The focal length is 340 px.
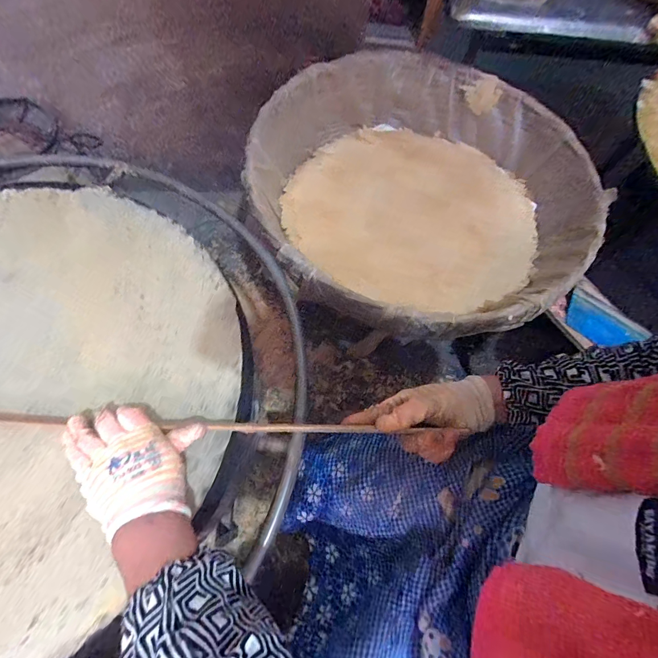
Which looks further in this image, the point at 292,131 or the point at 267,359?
the point at 267,359

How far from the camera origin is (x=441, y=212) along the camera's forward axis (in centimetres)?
87.2

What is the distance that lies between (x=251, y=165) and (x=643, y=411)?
27.62 inches

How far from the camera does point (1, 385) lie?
411 millimetres

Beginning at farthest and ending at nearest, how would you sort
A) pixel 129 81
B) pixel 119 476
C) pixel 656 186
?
1. pixel 129 81
2. pixel 656 186
3. pixel 119 476

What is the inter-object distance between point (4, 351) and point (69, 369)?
89mm

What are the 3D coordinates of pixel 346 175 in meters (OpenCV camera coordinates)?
(0.046, -0.393, 0.875)

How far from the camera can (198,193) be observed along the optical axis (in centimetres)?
121.9

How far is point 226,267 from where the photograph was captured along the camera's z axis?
3.645 ft

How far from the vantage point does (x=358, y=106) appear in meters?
0.942

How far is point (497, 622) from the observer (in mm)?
188

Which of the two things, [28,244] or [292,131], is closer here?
[28,244]

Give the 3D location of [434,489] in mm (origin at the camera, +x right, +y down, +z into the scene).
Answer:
(132, 203, 432)

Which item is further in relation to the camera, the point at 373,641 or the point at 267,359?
the point at 267,359

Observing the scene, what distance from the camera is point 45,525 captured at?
360mm

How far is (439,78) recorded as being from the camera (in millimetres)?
936

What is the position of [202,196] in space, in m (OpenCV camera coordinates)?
(-0.451, -0.473, 1.220)

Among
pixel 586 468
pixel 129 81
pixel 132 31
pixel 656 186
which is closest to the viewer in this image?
pixel 586 468

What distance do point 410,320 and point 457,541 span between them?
1.060 ft

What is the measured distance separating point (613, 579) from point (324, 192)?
81.6 centimetres

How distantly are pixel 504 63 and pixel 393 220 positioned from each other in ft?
2.049

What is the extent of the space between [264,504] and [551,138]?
1222mm

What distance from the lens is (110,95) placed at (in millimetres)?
963
